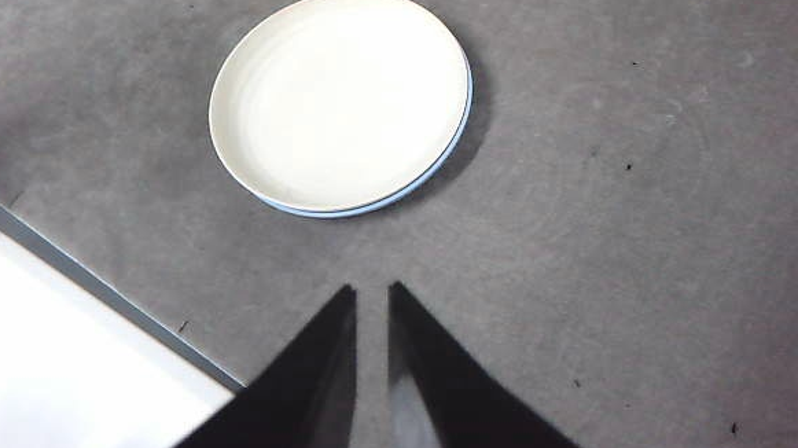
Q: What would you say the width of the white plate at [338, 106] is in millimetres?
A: 199 mm.
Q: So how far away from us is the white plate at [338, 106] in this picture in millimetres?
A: 495 mm.
